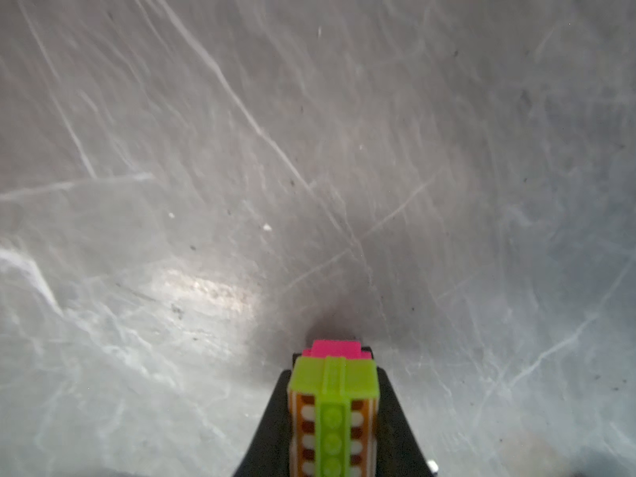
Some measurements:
Tell me how far into the scene the tabletop at [167, 207] sits, measured from the camera.
Options: 6 centimetres | 18 centimetres | 11 centimetres
11 centimetres
Report the depth value at the green-and-pink truck at [334, 412].
Options: 3 centimetres | 7 centimetres | 11 centimetres | 4 centimetres
7 centimetres
What depth does the camera see the surface at [374, 457] at?
Options: 4 centimetres | 8 centimetres
8 centimetres
Give the depth of the surface at [400, 109] relative to the camera.
Options: 10 centimetres | 6 centimetres
10 centimetres
How far is the surface at [24, 41] from me, looking through this camera?
Options: 14 centimetres | 10 centimetres | 20 centimetres
10 centimetres
What's the camera's distance to the surface at [227, 141]?
Options: 18 centimetres | 10 centimetres
10 centimetres
Find the depth of the surface at [535, 76].
Options: 32 centimetres | 10 centimetres | 18 centimetres
10 centimetres
